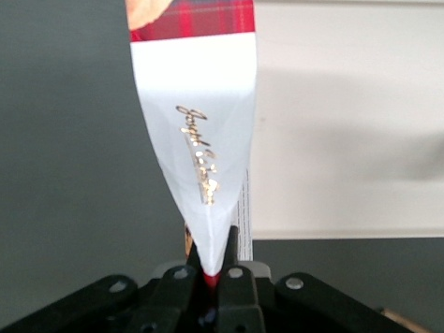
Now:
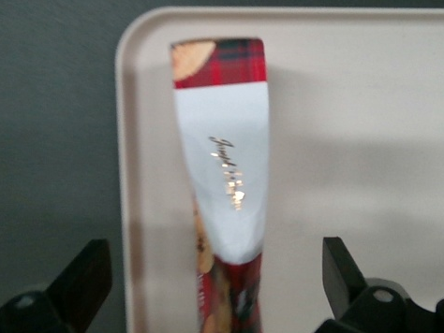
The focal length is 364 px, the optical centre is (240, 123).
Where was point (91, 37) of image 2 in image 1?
hidden
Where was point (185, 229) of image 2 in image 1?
hidden
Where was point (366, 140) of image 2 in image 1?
[344, 79]
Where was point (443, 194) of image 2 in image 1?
[391, 114]
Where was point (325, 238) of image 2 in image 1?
on the gripper
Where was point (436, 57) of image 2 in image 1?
[390, 28]
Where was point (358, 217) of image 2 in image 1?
[337, 127]
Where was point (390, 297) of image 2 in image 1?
on the gripper
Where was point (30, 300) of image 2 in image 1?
on the gripper
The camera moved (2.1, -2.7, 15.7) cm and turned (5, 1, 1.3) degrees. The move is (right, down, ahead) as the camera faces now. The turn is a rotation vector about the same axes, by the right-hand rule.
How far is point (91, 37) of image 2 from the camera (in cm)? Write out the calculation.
Same point in image 1: hidden, so can't triangulate
Depth by eye: about 22.6 cm
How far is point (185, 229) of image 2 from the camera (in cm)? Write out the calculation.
Same point in image 1: hidden, so can't triangulate
Depth by eye: about 24.0 cm
